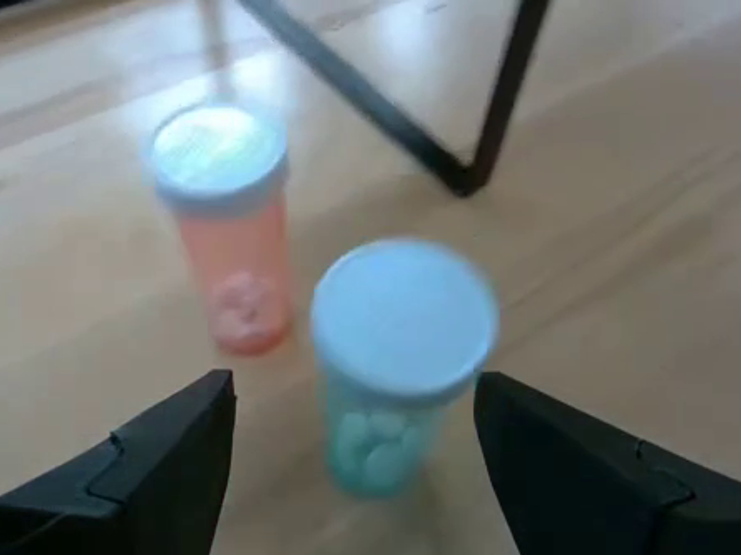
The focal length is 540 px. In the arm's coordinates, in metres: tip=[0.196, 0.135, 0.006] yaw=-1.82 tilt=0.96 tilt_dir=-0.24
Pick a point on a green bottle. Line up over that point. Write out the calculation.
Green bottle: at (394, 369)
Going straight down, the gripper lands at: (367, 397)
Gap right in the picture ≈ 0.002 m
Gap up in the picture ≈ -0.008 m (measured in the arm's xy plane; from this camera angle, the point appears above the landing spot)
Picture right, in the arm's axes = (cos(yaw), sin(yaw)) = (cos(-1.82), sin(-1.82)) = (-0.247, -0.969)
Picture up, in the arm's axes = (-sin(yaw), cos(yaw)) = (0.969, -0.247)
Move = gap right × picture right + gap up × picture up = 0.002 × (-0.247, -0.969) + (-0.008) × (0.969, -0.247) = (-0.008, 0.000) m
New position = tip + move = (0.196, 0.135) + (-0.008, 0.000) = (0.188, 0.135) m
Distance to move = √((-0.008)² + 0.000²) = 0.008 m
Lined up already (within 0.02 m)? 0.008 < 0.02, so yes
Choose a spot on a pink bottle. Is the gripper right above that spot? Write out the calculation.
Pink bottle: at (228, 230)
Going straight down, the gripper lands at: (367, 397)
Gap right in the picture ≈ -0.026 m
Gap up in the picture ≈ 0.021 m
Picture right, in the arm's axes = (cos(yaw), sin(yaw)) = (cos(-1.82), sin(-1.82)) = (-0.247, -0.969)
Picture up, in the arm's axes = (-sin(yaw), cos(yaw)) = (0.969, -0.247)
Move = gap right × picture right + gap up × picture up = -0.026 × (-0.247, -0.969) + 0.021 × (0.969, -0.247) = (0.027, 0.020) m
New position = tip + move = (0.196, 0.135) + (0.027, 0.020) = (0.223, 0.155) m
Distance to move = √(0.027² + 0.020²) = 0.034 m
Lined up (within 0.02 m)? 0.034 ≥ 0.02, so no
